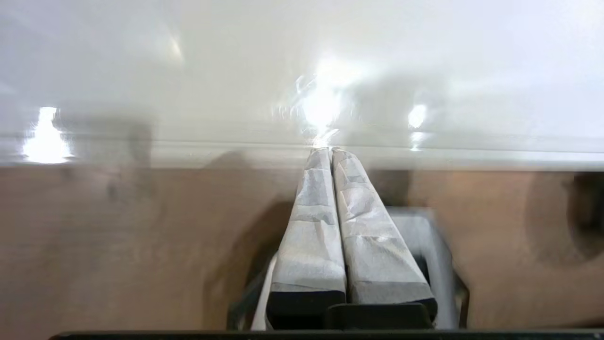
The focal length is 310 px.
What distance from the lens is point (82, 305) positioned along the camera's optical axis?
75.3cm

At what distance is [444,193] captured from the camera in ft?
3.143

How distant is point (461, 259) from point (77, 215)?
1.116 meters

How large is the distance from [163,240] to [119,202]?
14.2 centimetres

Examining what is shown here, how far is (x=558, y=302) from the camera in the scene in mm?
1118

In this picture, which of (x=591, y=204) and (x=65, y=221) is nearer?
(x=65, y=221)

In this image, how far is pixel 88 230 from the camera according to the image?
2.429 feet

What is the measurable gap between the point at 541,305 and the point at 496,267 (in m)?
0.269

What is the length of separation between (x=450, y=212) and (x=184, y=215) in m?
0.800

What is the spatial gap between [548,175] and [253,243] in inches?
39.97

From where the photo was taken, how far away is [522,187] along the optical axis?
1022mm

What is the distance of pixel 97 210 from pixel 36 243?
0.154 metres

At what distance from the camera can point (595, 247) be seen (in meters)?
1.139

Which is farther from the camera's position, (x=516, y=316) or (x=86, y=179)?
(x=516, y=316)

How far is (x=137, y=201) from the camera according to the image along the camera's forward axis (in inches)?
29.81

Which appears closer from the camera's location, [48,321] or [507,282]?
[48,321]

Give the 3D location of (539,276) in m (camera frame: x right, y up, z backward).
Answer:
(0.852, -0.362, -1.085)

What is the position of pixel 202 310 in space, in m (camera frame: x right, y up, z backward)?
(-0.268, -0.366, -0.823)

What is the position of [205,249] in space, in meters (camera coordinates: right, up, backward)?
(-0.256, -0.198, -0.809)

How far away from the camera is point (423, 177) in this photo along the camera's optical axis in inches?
36.81

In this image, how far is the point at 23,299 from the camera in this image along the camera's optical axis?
724 mm
